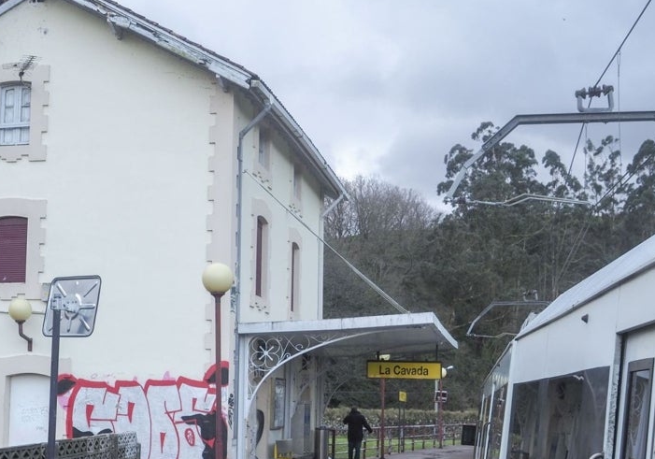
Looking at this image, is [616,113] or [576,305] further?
[616,113]

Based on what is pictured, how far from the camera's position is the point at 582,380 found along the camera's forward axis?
547 cm

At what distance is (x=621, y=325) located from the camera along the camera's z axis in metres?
4.65

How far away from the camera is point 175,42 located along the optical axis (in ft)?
68.2

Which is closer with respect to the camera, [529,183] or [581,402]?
[581,402]

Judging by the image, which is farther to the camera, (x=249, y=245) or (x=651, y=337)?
(x=249, y=245)

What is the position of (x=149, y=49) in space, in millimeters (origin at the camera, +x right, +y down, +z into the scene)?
(-3300, -3351, 21394)

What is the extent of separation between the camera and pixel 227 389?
20453 mm

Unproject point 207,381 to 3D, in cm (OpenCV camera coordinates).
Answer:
(-213, 272, 2037)

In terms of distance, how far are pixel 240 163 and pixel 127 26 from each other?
3.22m

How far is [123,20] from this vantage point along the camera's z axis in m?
21.0

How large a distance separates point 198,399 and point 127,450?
11.3 feet

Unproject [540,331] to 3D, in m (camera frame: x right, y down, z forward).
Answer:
(1.38, 0.67, 7.61)

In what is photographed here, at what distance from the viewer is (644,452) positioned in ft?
13.4

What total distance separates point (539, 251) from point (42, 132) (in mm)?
32190

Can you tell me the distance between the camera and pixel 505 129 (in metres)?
12.1

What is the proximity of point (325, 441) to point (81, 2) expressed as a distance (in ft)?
38.4

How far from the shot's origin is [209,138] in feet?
68.6

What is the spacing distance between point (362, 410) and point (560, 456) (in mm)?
49516

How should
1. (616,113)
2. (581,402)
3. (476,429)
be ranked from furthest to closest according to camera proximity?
(476,429), (616,113), (581,402)

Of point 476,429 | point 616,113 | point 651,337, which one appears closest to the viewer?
point 651,337

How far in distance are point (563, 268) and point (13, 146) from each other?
2670 centimetres

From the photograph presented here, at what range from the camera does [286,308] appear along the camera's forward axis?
25873 mm
